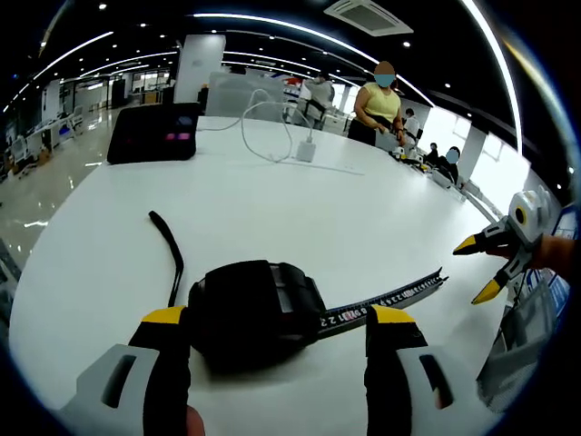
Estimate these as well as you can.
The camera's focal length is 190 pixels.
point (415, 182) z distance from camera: 29.4 inches
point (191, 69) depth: 114.4 inches
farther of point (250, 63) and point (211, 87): point (250, 63)
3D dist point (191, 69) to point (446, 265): 195.8 inches
